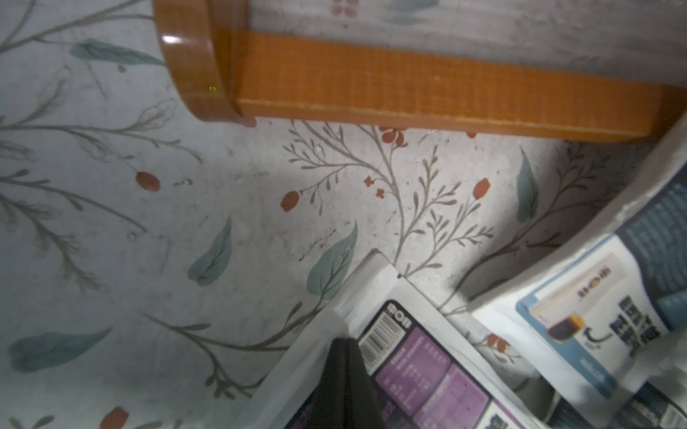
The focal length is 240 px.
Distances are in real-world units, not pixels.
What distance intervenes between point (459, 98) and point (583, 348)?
0.11 m

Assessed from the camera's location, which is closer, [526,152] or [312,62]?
[312,62]

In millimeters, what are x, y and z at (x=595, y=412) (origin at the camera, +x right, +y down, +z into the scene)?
(116, 85, 110)

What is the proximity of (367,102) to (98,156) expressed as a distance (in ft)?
0.30

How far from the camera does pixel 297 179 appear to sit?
0.09 m

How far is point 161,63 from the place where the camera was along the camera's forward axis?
3.29 inches

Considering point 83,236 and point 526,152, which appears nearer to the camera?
point 83,236

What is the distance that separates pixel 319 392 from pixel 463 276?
0.08m

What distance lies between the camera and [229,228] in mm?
92

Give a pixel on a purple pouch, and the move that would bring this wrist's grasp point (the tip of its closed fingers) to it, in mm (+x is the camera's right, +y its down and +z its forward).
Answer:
[427,375], offset (35, 13, 5)

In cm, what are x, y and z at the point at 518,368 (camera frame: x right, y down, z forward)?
(8.7, 7.2, 11.8)

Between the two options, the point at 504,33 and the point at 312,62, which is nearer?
the point at 312,62

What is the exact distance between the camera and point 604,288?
0.296 feet

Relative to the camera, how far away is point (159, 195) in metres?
0.09

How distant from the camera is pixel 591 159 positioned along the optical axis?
11.5cm

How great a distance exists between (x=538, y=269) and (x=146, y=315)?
0.488 feet

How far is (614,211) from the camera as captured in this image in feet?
0.28

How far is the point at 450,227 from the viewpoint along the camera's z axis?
0.11 metres
